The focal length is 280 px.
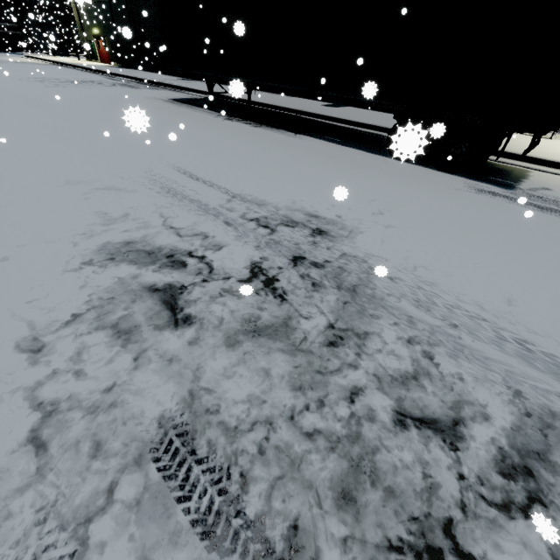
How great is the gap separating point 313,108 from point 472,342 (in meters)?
14.0

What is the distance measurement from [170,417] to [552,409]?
280cm

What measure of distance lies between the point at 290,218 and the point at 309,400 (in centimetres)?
297

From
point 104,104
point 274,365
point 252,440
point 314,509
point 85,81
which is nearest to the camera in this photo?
point 314,509

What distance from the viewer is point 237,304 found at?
2.76 metres

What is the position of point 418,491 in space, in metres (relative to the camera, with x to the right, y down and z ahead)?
(0.81, 1.24, 1.64)

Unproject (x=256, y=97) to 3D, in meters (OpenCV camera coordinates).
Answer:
(-1.28, -10.09, 15.48)

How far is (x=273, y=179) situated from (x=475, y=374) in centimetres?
478

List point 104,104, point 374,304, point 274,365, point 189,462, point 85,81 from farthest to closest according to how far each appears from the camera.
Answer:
point 85,81 → point 104,104 → point 374,304 → point 274,365 → point 189,462

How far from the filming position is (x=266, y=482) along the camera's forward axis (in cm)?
160

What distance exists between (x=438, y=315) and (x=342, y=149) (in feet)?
23.0

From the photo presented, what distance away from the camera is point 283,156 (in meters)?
7.25

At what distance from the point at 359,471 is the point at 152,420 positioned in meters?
1.34

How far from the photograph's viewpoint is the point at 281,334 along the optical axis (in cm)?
249

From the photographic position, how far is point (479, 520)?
1.55 m

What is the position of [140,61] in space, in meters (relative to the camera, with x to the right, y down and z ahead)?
(-13.26, -20.73, 26.59)

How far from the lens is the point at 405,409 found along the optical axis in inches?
79.6

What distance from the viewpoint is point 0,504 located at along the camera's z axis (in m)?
1.44

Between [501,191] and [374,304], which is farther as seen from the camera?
[501,191]

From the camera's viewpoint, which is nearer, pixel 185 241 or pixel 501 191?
pixel 185 241

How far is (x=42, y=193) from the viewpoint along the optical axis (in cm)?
439

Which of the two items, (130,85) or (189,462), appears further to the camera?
(130,85)

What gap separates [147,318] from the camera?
251 centimetres
